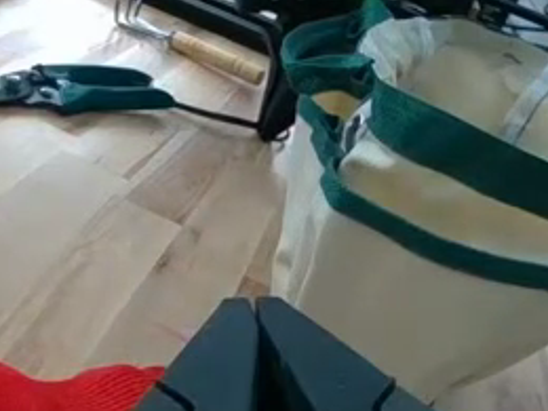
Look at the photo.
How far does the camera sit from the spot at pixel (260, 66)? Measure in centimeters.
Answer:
Maybe 72.1 cm.
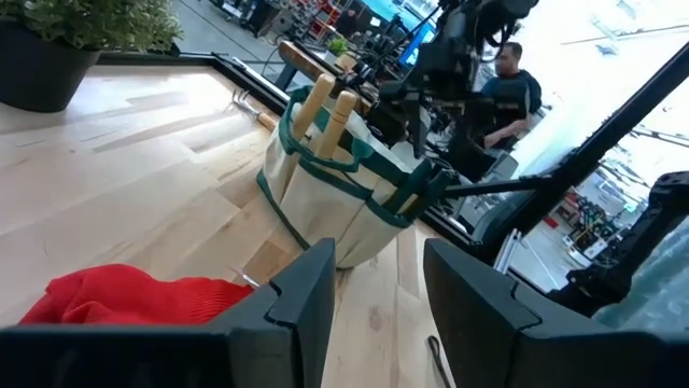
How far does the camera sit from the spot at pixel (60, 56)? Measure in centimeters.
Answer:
Maybe 30.6 cm.
